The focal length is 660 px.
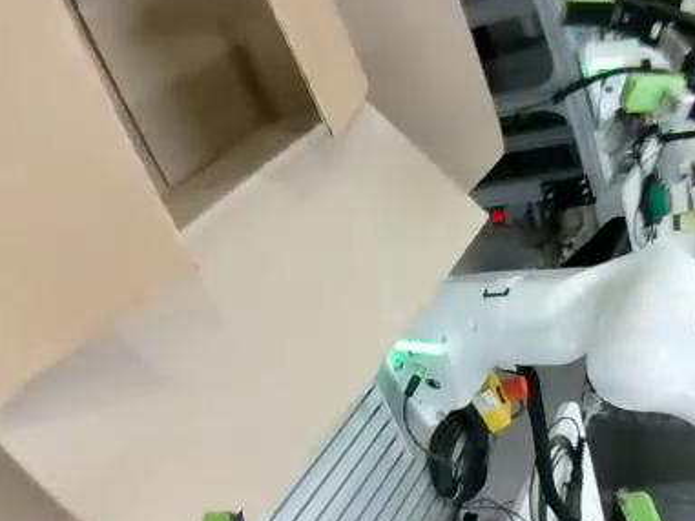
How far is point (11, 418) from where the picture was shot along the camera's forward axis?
11.28 inches

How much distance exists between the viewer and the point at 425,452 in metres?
0.798

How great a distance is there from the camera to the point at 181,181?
0.466 metres

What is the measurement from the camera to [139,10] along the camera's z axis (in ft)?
1.426

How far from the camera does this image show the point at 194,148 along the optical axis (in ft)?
1.555

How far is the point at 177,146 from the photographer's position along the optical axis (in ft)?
1.518

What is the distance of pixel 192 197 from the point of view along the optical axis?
0.430m
